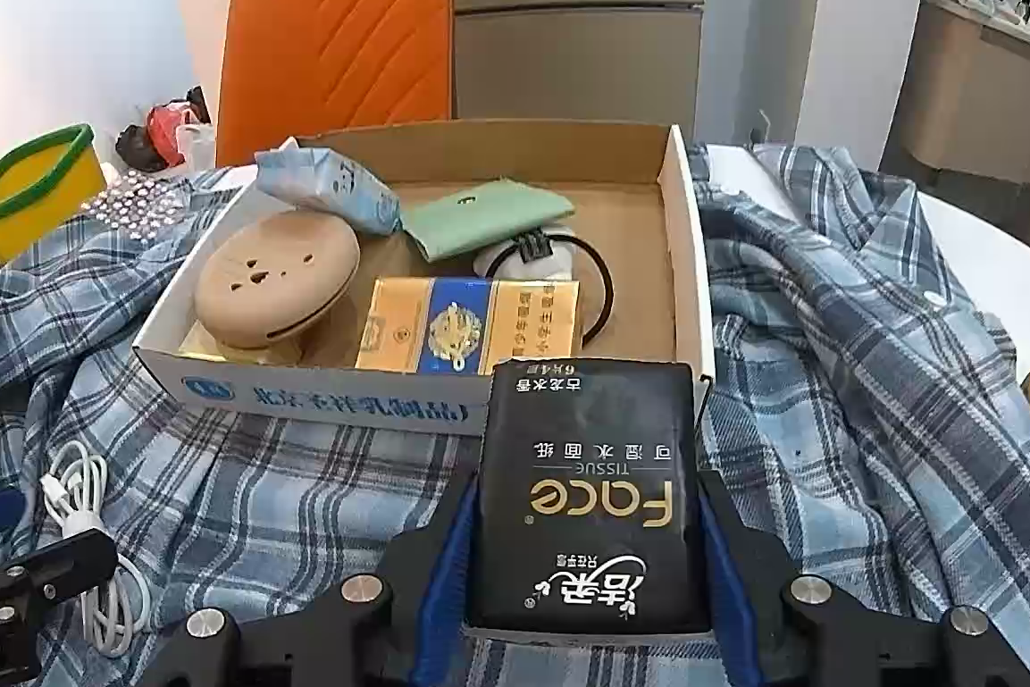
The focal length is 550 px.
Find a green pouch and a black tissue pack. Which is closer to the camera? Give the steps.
Green pouch: pixel (479, 216), depth ≈ 24.6 cm
Black tissue pack: pixel (588, 548), depth ≈ 9.9 cm
Comparison: 9.9 < 24.6
Closer to the camera: black tissue pack
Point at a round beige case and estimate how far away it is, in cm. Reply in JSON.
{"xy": [285, 269], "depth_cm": 21.0}
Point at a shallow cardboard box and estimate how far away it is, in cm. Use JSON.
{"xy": [623, 176], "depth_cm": 31.0}
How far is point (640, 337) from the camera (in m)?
0.236
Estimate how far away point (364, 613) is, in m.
0.069
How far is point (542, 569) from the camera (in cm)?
9.7
